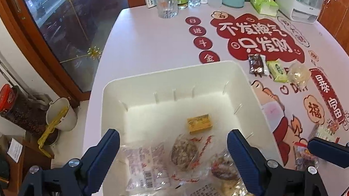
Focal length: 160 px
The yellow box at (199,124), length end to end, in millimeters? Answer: Measured along its longest side, the yellow box at (199,124) is about 44 millimeters.
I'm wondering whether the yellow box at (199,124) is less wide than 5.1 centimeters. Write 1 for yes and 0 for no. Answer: 1
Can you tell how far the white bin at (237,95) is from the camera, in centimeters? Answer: From where the picture was taken, the white bin at (237,95) is about 27.7 centimeters away.
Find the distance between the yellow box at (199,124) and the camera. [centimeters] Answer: The yellow box at (199,124) lies at roughly 27.1 centimeters from the camera.
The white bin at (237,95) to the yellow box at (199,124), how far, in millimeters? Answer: From the white bin at (237,95) to the yellow box at (199,124) it is 91 millimeters.
